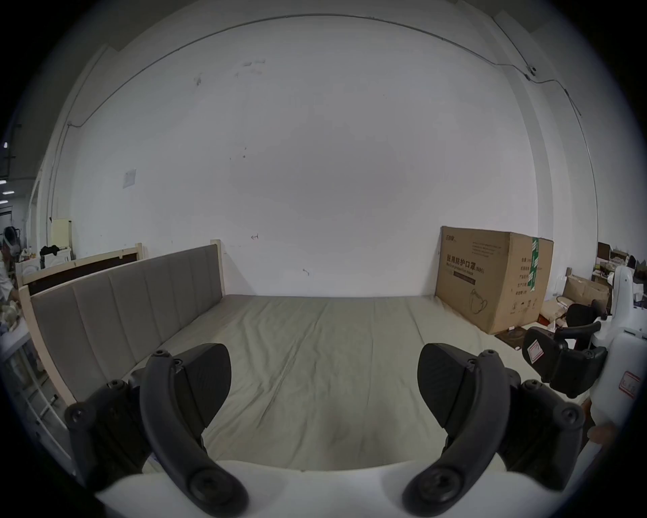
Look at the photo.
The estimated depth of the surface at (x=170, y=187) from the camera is 109.3 cm.
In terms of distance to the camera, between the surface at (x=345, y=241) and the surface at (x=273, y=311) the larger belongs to the surface at (x=345, y=241).
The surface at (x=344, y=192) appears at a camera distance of 111.7 cm.
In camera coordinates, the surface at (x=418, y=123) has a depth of 101.6 cm.
